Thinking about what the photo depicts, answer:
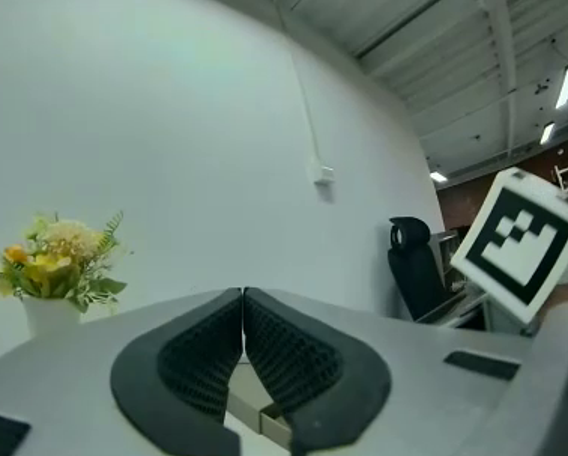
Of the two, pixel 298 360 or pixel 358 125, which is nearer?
pixel 298 360

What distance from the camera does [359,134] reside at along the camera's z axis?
126.2 centimetres

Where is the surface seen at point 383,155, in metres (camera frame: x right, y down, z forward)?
(0.677, -0.454, 1.433)

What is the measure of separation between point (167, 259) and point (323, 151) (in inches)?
30.73

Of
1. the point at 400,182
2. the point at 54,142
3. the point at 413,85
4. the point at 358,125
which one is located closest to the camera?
the point at 54,142

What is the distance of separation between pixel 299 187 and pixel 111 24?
87.5 cm

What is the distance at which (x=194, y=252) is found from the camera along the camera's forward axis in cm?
53.4

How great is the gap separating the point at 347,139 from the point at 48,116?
1247 millimetres

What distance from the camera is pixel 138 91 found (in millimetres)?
468

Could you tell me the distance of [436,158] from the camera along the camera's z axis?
417.3 cm

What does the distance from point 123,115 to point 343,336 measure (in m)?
0.643

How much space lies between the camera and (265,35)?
89.5 cm

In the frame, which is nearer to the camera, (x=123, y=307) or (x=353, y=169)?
(x=123, y=307)

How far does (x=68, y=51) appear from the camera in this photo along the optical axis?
32.3 cm

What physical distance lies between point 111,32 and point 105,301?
78.6 cm

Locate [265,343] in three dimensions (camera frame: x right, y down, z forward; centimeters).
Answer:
(-0.7, 5.2, 9.9)

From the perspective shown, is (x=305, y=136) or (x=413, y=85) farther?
(x=413, y=85)

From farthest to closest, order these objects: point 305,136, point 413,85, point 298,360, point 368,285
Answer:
point 413,85, point 368,285, point 305,136, point 298,360

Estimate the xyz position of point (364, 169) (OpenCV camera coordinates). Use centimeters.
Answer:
(44.2, -30.3, 119.4)

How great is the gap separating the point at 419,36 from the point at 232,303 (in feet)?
7.224

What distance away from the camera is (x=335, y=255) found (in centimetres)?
88.9

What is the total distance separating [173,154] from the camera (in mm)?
524

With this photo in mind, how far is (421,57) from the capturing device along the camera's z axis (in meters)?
1.708
